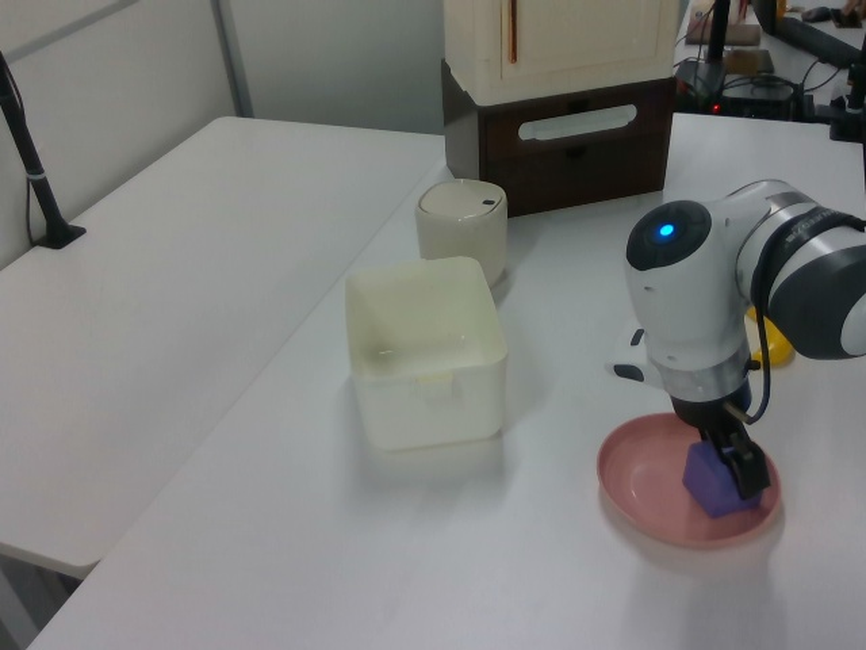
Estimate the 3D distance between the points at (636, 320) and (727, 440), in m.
0.14
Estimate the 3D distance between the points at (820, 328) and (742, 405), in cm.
17.4
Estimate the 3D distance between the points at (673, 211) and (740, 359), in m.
0.16
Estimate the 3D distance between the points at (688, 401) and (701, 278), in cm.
16.7
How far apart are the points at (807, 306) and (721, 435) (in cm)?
21.7
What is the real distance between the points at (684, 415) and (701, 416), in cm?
2.1
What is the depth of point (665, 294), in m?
0.67
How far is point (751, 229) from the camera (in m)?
0.68
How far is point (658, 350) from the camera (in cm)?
73.5
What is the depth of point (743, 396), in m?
0.77
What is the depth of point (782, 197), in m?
0.69
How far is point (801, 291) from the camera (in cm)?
62.8
